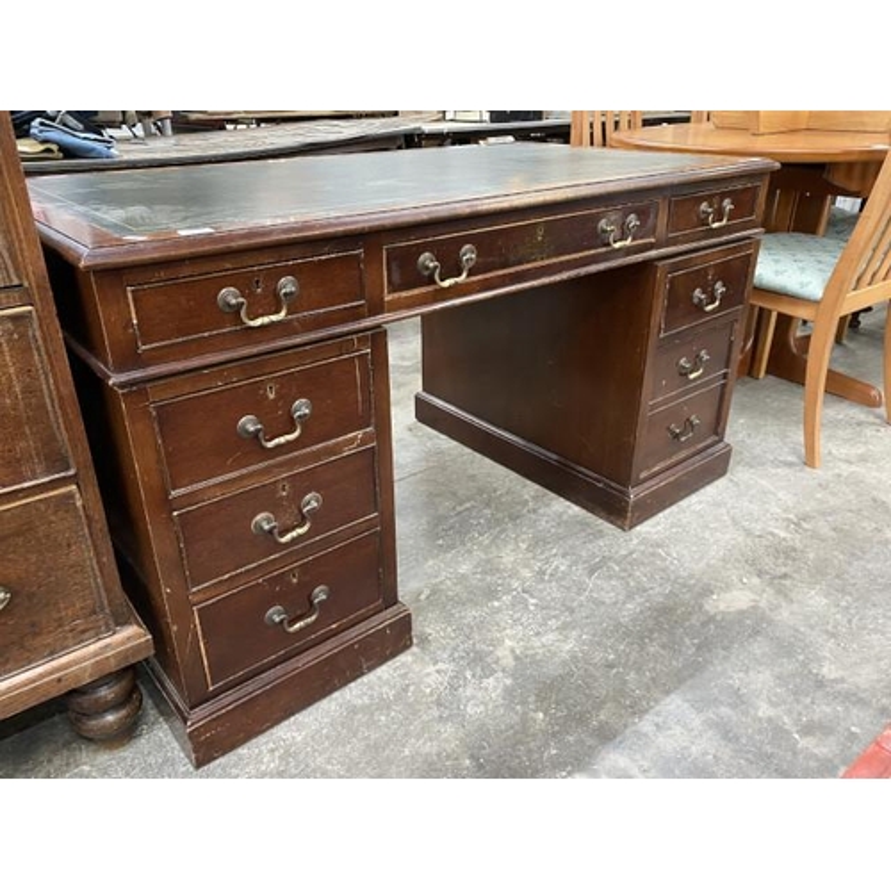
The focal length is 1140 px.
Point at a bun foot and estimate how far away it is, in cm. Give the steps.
Location: (106, 706)
Edge pixels: (73, 727), (138, 686)
Span in the image = √((138 - 73)² + (727 - 686)²) = 77 px
Real span ≈ 13.0 cm
Distance from the camera = focal length × real span / span in the image = 1140 × 13.0 / 77 = 192.5 cm
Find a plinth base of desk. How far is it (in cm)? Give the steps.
Location: (572, 474)
Edge pixels: (419, 421), (719, 478)
Span in the image = √((719 - 419)² + (478 - 421)²) = 305 px
Real span ≈ 73.7 cm
Distance from the camera = focal length × real span / span in the image = 1140 × 73.7 / 305 = 275.5 cm
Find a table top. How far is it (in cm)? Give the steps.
Location: (334, 196)
Edge pixels: (40, 218), (772, 164)
Span in the image = √((772 - 40)² + (218 - 164)²) = 734 px
Real span ≈ 130.4 cm
Distance from the camera = focal length × real span / span in the image = 1140 × 130.4 / 734 = 202.5 cm
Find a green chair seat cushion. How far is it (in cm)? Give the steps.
Location: (797, 264)
Edge pixels: (756, 269), (840, 255)
Span in the image = √((840 - 756)² + (269 - 255)²) = 85 px
Real span ≈ 21.8 cm
Distance from the camera = focal length × real span / span in the image = 1140 × 21.8 / 85 = 292.4 cm
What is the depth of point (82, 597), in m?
1.83
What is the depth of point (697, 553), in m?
2.53
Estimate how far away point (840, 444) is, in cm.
304.6
